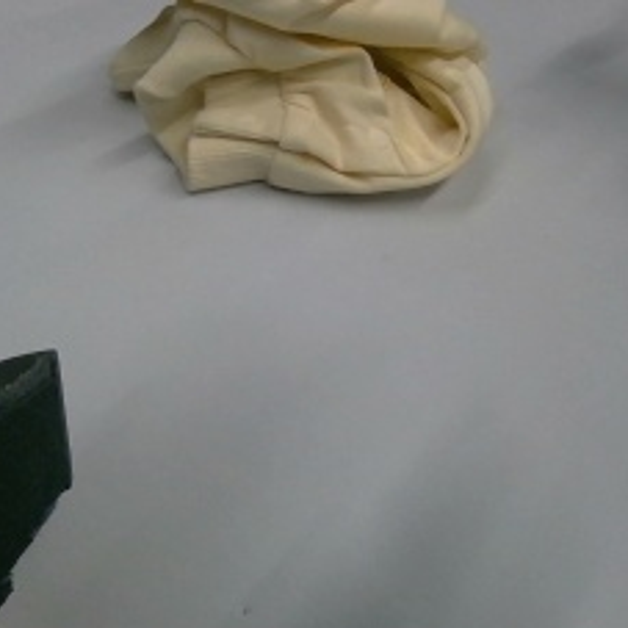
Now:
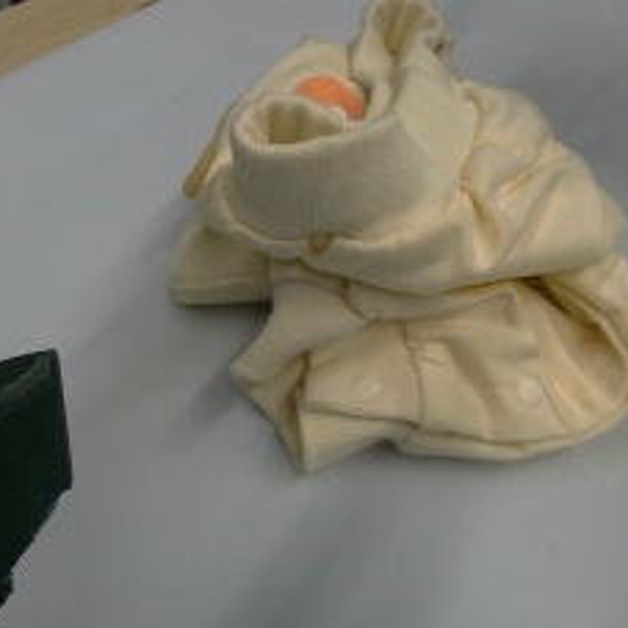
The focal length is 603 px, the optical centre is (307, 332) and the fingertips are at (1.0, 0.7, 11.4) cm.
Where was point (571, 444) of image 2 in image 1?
[412, 186]
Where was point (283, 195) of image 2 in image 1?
out of view
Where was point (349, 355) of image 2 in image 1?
[236, 100]
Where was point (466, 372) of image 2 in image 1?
[324, 115]
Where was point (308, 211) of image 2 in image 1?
out of view
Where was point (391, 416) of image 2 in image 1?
[259, 136]
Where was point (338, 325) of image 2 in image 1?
[221, 55]
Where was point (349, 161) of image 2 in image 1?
out of view
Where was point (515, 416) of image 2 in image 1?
[362, 149]
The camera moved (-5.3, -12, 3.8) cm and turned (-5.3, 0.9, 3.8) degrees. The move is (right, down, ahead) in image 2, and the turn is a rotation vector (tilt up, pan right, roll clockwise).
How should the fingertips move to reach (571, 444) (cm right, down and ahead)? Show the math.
Match in image 1: (412, 186)
Lens distortion: small
Corrected for the turn = (412, 186) rotated by (5.3, -0.9, -3.8) degrees = (393, 119)
Shift in y = 119 − 444 = -325 px
Pixels from centre = 119 − 332 = -213 px
Depth = (focal length × move down − pixels from centre × move ahead) / shift = (603 × (-12) − (-213) × 3.8) / (-325) = (-7236 − (-809.4)) / (-325) = -6426.6 / (-325) = 19.8 cm
Right of the camera = (x − centre x) × depth / focal length = (571 − 307) × 19.8 / 603 = 8.7 cm
Down from the camera = (y − centre y) × depth / focal length = (444 − 332) × 19.8 / 603 = 3.7 cm
Offset = (right, down, depth) − fingertips = (8.7, 3.7, 19.8) − (1.0, 0.7, 11.4) = (7.7, 3.0, 8.4) cm
Is that point where the fingertips would close? no
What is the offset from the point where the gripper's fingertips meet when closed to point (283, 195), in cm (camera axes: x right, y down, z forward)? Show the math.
Match in image 1: out of view, so can't triangulate
Estimated depth ≈ 14.9 cm
Right of the camera = (x − centre x) × depth / focal length = (283 − 307) × 14.9 / 603 = -0.6 cm
Down from the camera = (y − centre y) × depth / focal length = (195 − 332) × 14.9 / 603 = -3.4 cm
Offset = (right, down, depth) − fingertips = (-0.6, -3.4, 14.9) − (1.0, 0.7, 11.4) = (-1.6, -4.1, 3.5) cm
Is that point where the fingertips would close? no
